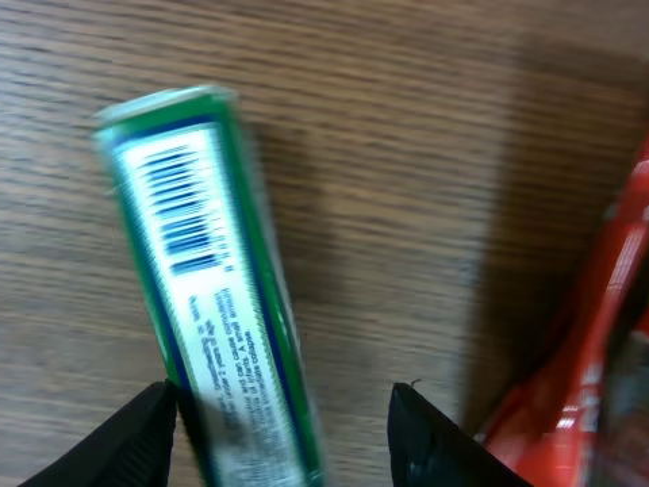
please estimate depth for the point at x=437, y=196
Answer: 12.2 cm.
Estimate how far the point at x=38, y=299 lies from the point at x=515, y=115 in the physical scene.
Answer: 13.7 cm.
Estimate how far from the lens the point at x=56, y=204 is.
Answer: 10.8 cm.
The point at x=38, y=299 — depth?
Answer: 11.0 cm.
Depth estimate for the point at x=341, y=398, please.
Answer: 12.6 cm.
Determine whether the point at x=383, y=221 is positioned at a distance of less than 20 cm from the camera.
Answer: Yes.
The point at x=341, y=398 is how far from the point at x=56, y=204?
Answer: 9.4 cm.
depth of the point at x=430, y=272
Answer: 12.5 cm.
